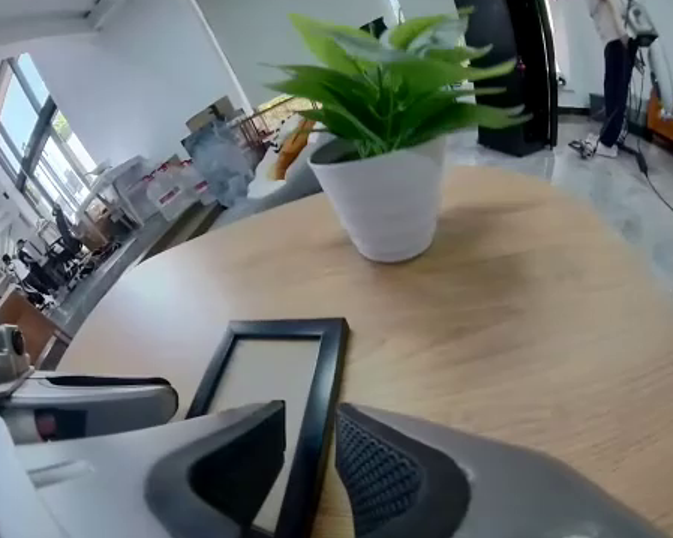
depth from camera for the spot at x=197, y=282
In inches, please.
approx. 12.0 in
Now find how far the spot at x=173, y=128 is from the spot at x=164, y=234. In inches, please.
approx. 52.4 in
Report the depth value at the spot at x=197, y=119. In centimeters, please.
approx. 188.3 cm
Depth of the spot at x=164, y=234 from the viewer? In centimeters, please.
approx. 168.6 cm
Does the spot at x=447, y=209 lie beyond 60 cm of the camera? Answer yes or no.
no
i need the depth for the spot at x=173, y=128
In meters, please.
approx. 1.943 m
